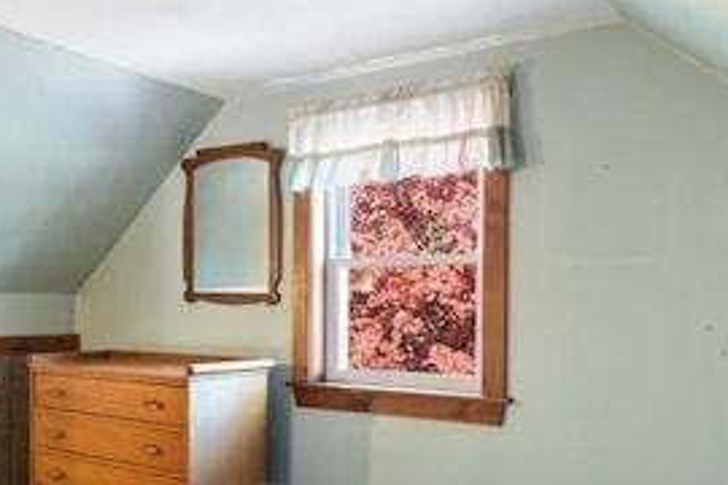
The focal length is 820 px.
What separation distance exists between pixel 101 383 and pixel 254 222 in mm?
1050

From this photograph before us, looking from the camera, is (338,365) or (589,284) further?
(338,365)

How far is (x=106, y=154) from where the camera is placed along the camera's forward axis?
151 inches

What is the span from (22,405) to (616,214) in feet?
10.4

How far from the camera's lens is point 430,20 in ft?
10.1

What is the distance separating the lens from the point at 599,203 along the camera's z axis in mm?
3131

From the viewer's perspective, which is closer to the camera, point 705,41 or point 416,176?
point 705,41

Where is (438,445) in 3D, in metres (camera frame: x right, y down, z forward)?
(0.29, 0.84, 3.33)

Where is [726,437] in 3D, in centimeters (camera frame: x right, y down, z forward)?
(120, 67, 286)

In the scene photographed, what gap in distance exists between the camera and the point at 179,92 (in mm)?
3802

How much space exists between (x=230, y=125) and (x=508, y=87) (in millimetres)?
1378

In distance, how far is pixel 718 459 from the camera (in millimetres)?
2861

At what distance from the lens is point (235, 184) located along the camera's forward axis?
3991 mm

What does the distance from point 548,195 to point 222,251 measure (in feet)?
5.23

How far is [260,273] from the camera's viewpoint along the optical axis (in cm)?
387

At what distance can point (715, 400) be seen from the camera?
113 inches

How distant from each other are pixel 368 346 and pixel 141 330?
1350mm

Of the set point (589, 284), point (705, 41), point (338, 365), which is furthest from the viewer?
point (338, 365)

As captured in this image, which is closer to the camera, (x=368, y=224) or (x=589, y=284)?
(x=589, y=284)

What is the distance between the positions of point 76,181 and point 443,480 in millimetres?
2180

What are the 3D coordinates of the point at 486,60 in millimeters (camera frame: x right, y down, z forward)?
(452, -684, 3374)

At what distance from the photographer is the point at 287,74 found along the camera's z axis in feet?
12.1

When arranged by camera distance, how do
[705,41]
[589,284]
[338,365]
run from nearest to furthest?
[705,41] → [589,284] → [338,365]
